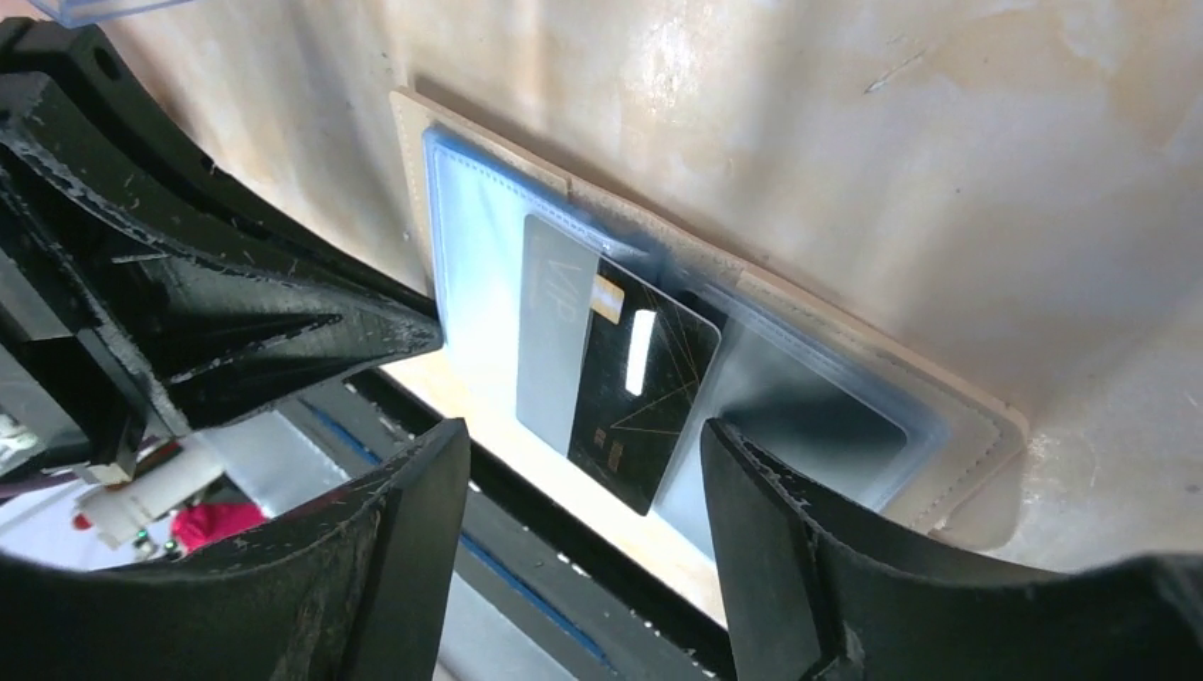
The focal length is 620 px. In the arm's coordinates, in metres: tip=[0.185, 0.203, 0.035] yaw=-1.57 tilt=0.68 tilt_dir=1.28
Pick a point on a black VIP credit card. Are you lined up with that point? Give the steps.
Black VIP credit card: pixel (616, 346)
Spot straight below the gripper: (627, 390)
Gap right in the image ≈ -0.004 m
Gap up in the image ≈ 0.013 m
Image right, in the arm's axes = (cos(yaw), sin(yaw)) = (cos(-1.57), sin(-1.57)) = (0.001, -1.000)
Image up, in the arm's axes = (-sin(yaw), cos(yaw)) = (1.000, 0.001)
Move = gap right · image right + gap up · image up = -0.004 · (0.001, -1.000) + 0.013 · (1.000, 0.001) = (0.013, 0.004) m
Target = tip + move = (0.185, 0.203) + (0.013, 0.004) = (0.198, 0.207) m
Length of the move = √(0.013² + 0.004²) = 0.014 m
Lined up (within 0.02 m)? 0.014 < 0.02, so yes
